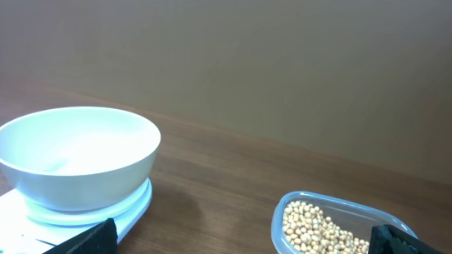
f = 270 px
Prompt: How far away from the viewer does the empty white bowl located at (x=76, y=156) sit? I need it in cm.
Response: 36.3 cm.

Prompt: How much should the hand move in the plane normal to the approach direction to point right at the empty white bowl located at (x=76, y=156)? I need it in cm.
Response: 23.5 cm left and 10.1 cm down.

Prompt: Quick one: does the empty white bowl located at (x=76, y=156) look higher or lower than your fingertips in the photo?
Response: Higher.

